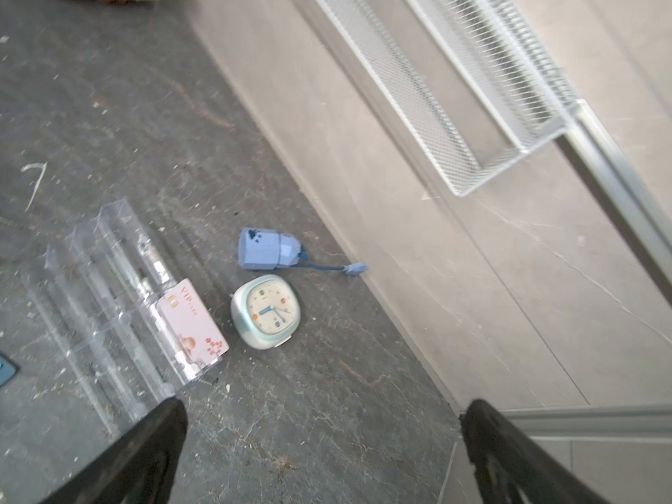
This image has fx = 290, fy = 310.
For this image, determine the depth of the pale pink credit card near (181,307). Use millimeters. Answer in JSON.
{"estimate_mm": 312}
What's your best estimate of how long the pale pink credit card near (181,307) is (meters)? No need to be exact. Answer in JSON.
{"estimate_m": 0.09}
